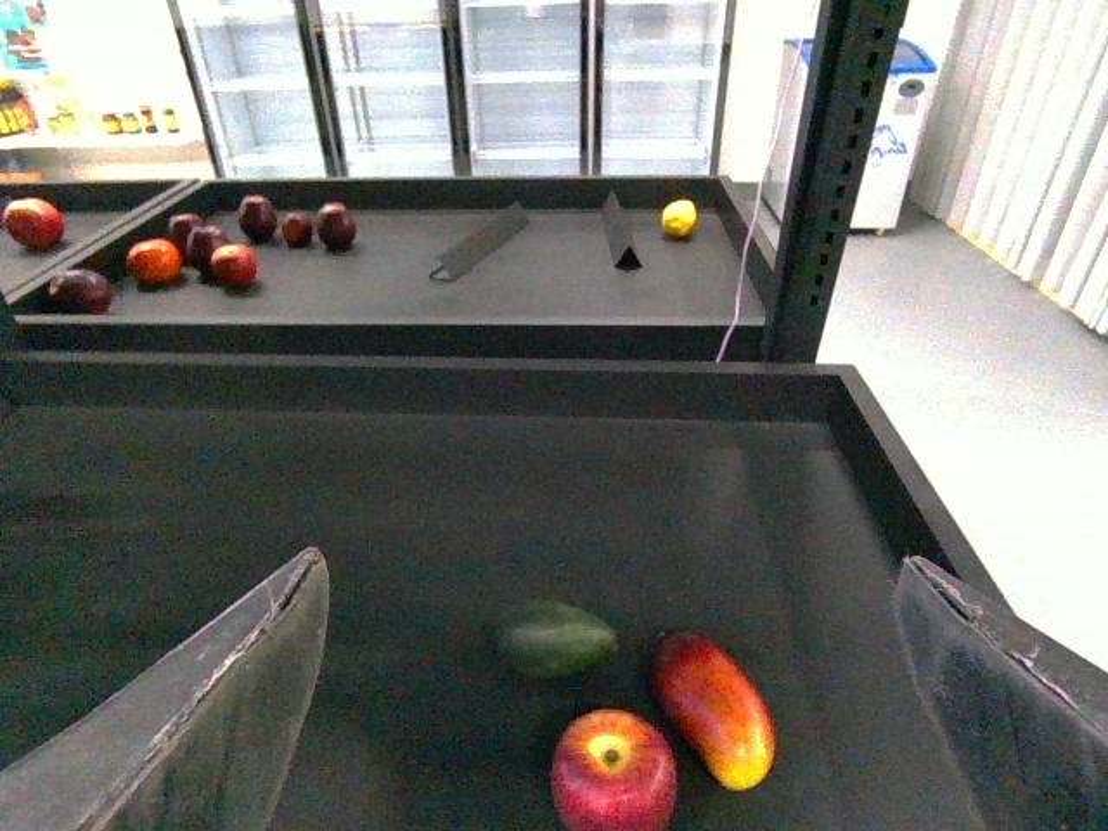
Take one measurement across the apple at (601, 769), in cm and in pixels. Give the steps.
Actual size ~ 7.8 cm
Endpoints: (551, 769), (676, 769)
Apparent size = 676 - 551 = 125 px
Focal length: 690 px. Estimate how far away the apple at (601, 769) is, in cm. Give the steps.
Depth = focal length * actual size / apparent size = 690 * 7.8 / 125 = 43.1 cm
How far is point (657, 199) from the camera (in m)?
1.52
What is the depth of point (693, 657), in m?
0.50
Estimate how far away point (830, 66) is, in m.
0.67
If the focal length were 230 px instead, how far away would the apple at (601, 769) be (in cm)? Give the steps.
Depth = focal length * actual size / apparent size = 230 * 7.8 / 125 = 14.4 cm
